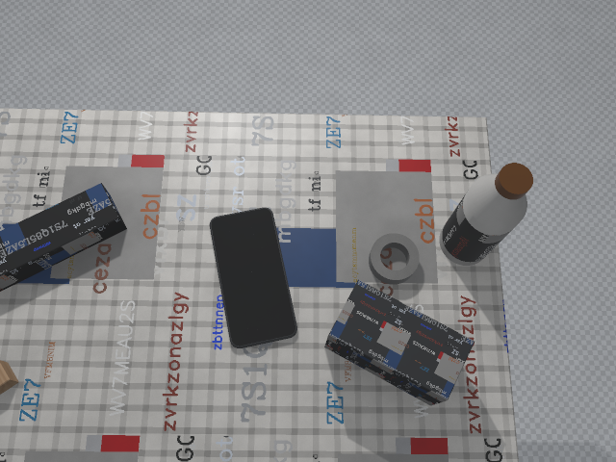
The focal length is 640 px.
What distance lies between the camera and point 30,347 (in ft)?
2.224

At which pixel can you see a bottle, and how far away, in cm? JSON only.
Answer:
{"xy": [486, 215], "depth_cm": 59.5}

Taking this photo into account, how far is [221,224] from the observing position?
28.31 inches

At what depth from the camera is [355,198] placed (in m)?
0.742

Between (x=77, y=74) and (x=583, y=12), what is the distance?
1.340 meters

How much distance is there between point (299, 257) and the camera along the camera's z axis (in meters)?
0.717

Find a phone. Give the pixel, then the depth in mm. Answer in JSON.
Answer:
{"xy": [252, 278], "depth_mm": 700}

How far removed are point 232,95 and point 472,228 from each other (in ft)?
3.614

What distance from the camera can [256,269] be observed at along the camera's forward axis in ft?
2.306

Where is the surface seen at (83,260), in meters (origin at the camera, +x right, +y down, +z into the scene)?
(-0.249, 0.032, 0.710)

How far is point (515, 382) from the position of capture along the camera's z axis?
4.591 feet

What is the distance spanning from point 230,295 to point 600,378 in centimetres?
104.8

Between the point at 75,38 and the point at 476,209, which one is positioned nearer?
the point at 476,209

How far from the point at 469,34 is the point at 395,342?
4.242 ft

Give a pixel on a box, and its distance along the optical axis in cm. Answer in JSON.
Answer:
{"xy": [398, 345], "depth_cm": 61.0}

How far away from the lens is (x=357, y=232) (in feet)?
2.391

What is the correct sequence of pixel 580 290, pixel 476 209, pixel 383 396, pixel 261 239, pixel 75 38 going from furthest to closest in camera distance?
pixel 75 38 → pixel 580 290 → pixel 261 239 → pixel 383 396 → pixel 476 209

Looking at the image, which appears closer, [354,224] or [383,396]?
[383,396]

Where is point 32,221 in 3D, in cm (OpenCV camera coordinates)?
(-29.4, -1.0, 68.4)

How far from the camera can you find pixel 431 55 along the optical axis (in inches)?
65.60
